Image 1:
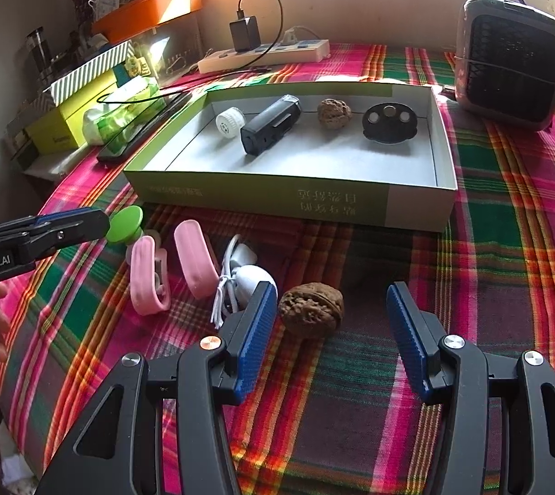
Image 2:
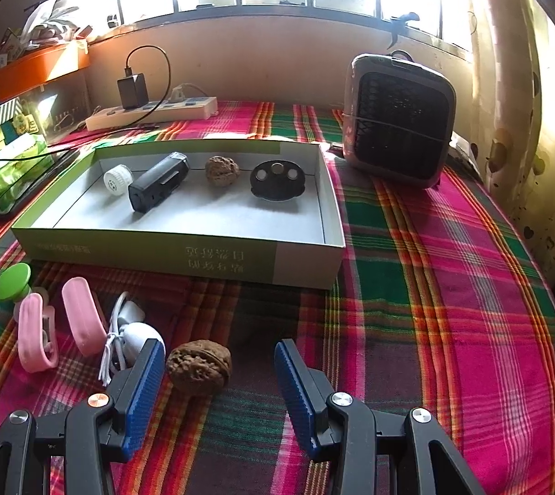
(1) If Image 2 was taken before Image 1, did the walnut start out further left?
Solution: Yes.
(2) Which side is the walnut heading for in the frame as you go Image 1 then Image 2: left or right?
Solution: Left.
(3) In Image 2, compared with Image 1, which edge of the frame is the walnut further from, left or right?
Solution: Right.
